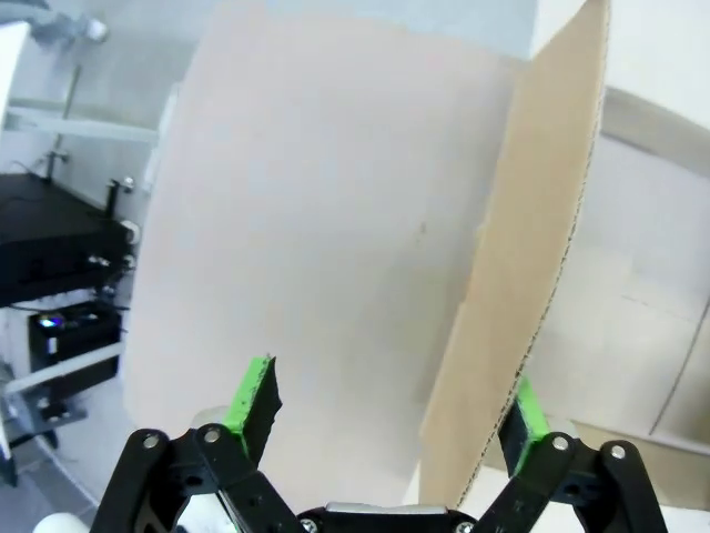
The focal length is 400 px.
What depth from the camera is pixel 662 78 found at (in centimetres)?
24.7

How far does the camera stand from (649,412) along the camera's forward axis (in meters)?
0.29

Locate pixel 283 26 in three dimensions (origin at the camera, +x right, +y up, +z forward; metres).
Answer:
(-0.074, 0.253, 0.357)

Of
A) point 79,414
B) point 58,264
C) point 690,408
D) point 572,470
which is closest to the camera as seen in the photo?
point 572,470

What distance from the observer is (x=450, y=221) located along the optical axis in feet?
1.10

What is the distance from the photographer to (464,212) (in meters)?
0.33

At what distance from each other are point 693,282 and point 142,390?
2.175 feet

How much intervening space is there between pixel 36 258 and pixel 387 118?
4.976 feet

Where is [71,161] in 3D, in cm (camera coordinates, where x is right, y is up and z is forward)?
(-151.8, 59.3, 172.3)

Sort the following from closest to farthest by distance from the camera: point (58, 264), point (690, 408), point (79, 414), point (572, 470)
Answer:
point (572, 470), point (690, 408), point (58, 264), point (79, 414)

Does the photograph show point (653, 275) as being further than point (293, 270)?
No

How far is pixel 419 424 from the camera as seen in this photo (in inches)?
14.50

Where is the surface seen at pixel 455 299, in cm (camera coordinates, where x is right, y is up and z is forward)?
(8.8, -2.3, 34.3)

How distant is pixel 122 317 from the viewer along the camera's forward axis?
173.9 cm

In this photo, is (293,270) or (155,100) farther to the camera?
(155,100)

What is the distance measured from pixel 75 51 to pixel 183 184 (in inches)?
83.77

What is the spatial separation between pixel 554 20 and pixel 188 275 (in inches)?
18.20

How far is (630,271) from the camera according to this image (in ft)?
0.93

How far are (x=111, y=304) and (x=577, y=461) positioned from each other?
6.787 feet

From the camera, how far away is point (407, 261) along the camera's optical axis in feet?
1.16

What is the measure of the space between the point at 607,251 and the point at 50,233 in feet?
5.61

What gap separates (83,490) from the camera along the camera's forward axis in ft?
7.44

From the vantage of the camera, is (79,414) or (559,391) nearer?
(559,391)
